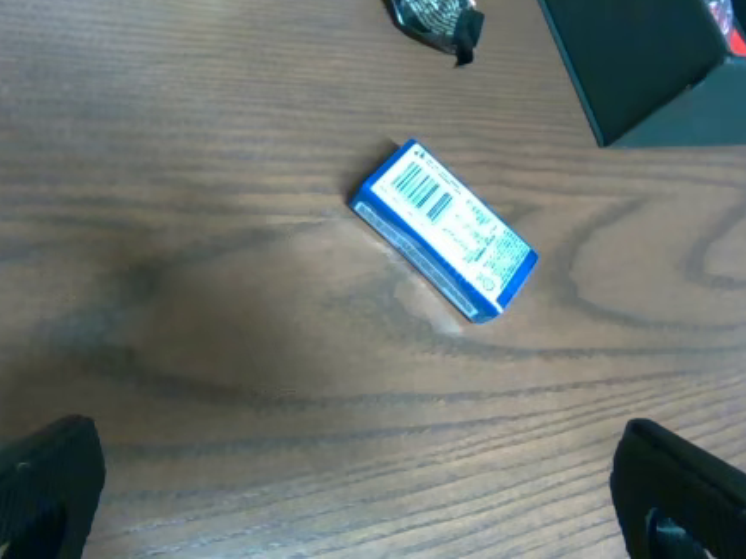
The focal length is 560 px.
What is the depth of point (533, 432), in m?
0.23
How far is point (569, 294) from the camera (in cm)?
26.7
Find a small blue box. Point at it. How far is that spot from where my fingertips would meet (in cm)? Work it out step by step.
Where the fingertips would meet: at (347, 448), depth ≈ 9.5 cm
Small blue box: at (420, 207), depth ≈ 22.8 cm
Forward = object depth - fingertip depth = 22.8 - 9.5 = 13.3 cm
Right of the fingertips ≈ 2.8 cm
Down from the fingertips ≈ -5.1 cm
Straight-line distance = √(forward² + right² + down²) = √(13.3² + 2.8² + (-5.1)²) = 14.5 cm
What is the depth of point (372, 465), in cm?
20.5
